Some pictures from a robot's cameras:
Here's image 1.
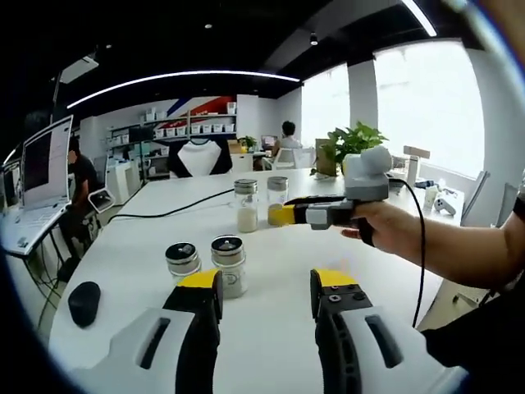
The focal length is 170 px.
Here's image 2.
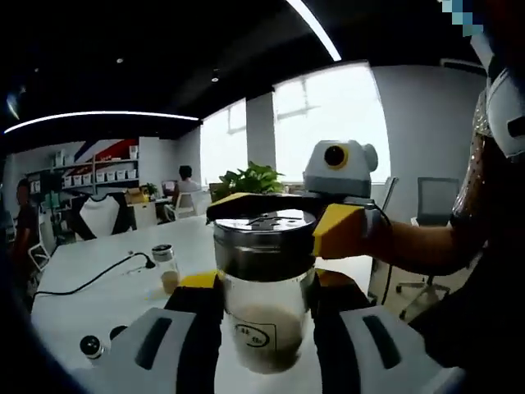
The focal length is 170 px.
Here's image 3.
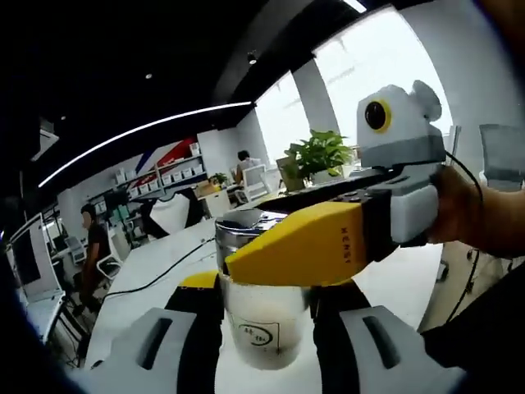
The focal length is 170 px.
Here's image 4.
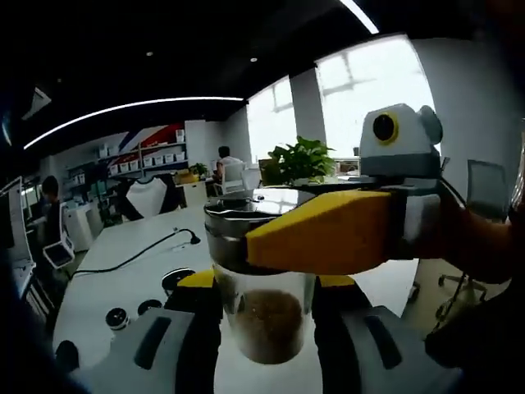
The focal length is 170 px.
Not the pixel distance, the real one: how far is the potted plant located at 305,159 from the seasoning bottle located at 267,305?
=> ~2.9 ft
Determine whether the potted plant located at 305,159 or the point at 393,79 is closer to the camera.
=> The potted plant located at 305,159
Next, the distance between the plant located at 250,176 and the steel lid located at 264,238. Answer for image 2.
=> ~3.1 ft
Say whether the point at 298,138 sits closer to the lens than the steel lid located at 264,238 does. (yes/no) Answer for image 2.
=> No
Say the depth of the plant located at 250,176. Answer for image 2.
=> ~3.3 ft
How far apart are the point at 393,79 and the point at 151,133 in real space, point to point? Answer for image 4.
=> ~19.1 ft
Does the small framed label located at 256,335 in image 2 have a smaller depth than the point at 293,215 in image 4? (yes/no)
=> No
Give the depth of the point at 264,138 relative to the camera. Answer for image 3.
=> ~14.3 ft
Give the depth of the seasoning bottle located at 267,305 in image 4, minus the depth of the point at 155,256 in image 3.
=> -2.0 ft
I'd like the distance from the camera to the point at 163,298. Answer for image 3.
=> ~1.2 ft
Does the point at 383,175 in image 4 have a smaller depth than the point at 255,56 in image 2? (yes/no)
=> Yes
